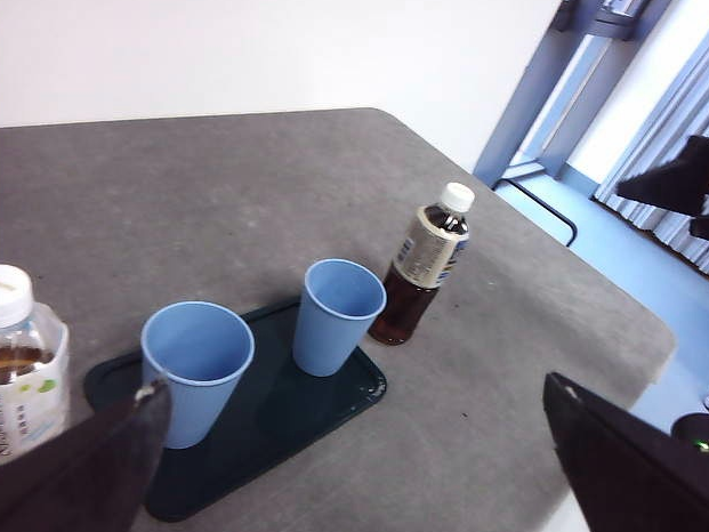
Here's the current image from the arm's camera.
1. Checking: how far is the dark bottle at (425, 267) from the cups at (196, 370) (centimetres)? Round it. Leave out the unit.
25
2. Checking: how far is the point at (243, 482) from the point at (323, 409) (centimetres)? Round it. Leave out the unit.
11
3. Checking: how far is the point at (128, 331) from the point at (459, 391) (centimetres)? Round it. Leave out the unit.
37
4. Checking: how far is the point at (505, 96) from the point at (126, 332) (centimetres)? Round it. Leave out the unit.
147
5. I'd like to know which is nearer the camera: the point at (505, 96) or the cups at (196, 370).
cups at (196, 370)
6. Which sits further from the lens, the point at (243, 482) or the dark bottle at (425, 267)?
dark bottle at (425, 267)
